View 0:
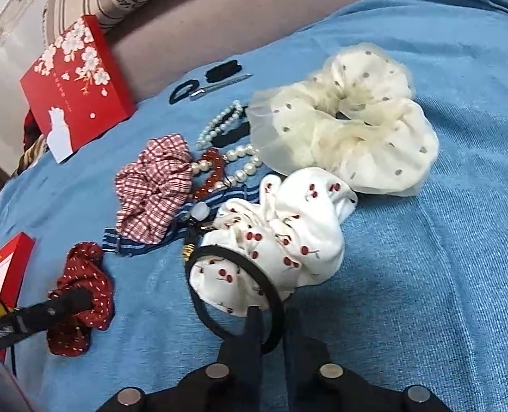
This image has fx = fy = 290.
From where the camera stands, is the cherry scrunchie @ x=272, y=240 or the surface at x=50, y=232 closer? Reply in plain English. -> The cherry scrunchie @ x=272, y=240 is nearer the lens.
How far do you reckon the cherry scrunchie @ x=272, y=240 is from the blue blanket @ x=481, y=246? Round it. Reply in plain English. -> roughly 4 inches
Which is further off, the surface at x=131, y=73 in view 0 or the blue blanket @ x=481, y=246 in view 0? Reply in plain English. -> The farther one is the surface at x=131, y=73 in view 0.
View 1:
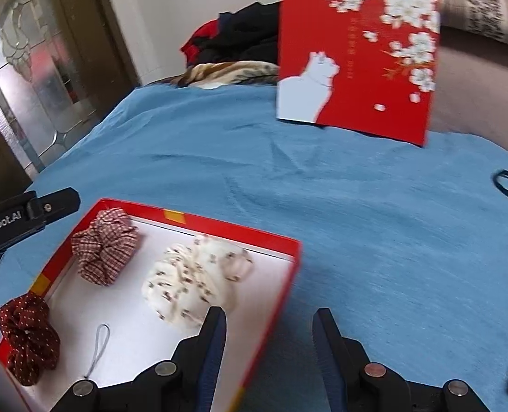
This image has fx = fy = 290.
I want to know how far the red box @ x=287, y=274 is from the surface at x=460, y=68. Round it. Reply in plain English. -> About 17 inches, straight-line.
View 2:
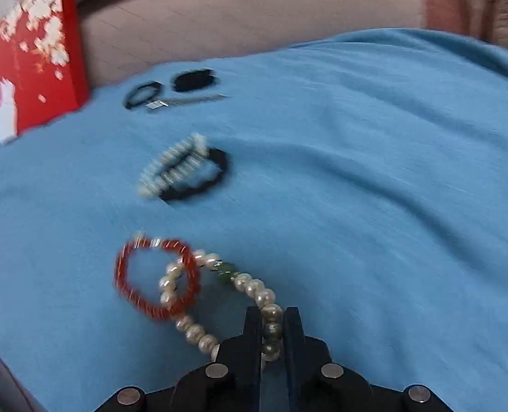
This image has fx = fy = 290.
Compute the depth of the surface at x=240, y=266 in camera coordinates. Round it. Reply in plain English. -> That's 6 inches.
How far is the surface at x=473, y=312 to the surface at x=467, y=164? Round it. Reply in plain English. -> It comes to 4 inches.
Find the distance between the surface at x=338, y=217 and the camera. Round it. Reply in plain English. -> Roughly 6 inches from the viewpoint.
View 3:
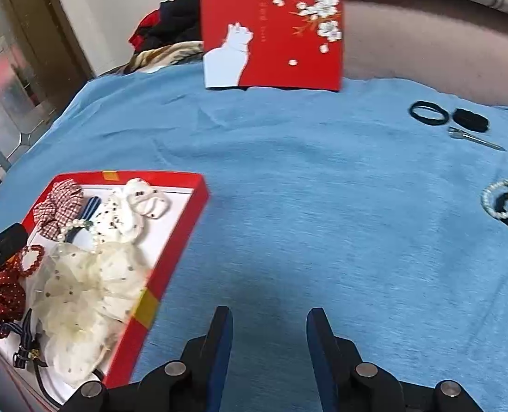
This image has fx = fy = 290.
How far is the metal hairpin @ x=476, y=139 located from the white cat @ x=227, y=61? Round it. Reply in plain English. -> Looks like 16 inches.
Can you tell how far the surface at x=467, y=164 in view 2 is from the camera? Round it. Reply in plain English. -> Depth: 6 inches.
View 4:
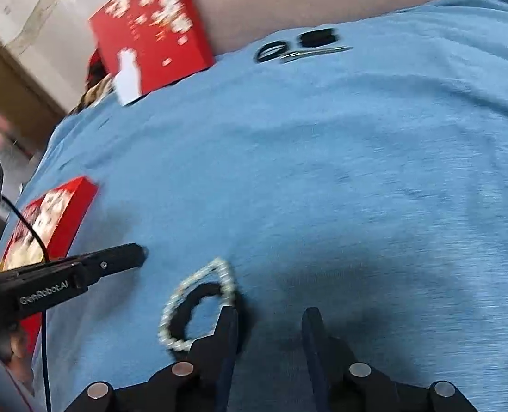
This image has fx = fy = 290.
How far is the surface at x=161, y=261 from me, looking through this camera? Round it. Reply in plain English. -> Approximately 8 inches.
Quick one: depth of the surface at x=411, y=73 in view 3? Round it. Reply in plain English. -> 16 inches from the camera.
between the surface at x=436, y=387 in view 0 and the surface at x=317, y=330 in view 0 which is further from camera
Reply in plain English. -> It would be the surface at x=317, y=330 in view 0.
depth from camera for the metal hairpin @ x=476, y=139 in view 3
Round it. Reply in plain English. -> Roughly 11 inches.
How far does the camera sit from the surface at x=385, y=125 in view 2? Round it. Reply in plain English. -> It's about 8 inches away.
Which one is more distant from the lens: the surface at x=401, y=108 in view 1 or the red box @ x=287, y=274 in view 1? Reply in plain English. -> The surface at x=401, y=108 in view 1, by depth.
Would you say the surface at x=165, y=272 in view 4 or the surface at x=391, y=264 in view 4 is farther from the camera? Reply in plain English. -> The surface at x=165, y=272 in view 4, by depth.
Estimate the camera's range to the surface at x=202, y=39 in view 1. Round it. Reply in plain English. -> It's 29 inches away.
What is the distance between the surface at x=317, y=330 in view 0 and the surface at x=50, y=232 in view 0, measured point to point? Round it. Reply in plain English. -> Just about 15 inches.
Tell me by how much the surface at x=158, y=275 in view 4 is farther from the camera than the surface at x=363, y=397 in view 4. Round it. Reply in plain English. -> 5 inches, approximately.
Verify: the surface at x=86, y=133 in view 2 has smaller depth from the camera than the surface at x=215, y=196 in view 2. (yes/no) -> No
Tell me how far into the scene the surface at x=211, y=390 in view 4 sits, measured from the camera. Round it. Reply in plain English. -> 3 inches or so.
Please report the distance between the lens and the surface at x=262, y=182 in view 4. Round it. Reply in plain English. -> 8 inches, roughly.
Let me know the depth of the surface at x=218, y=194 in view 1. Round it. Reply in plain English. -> Estimated at 13 inches.
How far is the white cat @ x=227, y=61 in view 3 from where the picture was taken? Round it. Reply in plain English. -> Roughly 17 inches from the viewpoint.
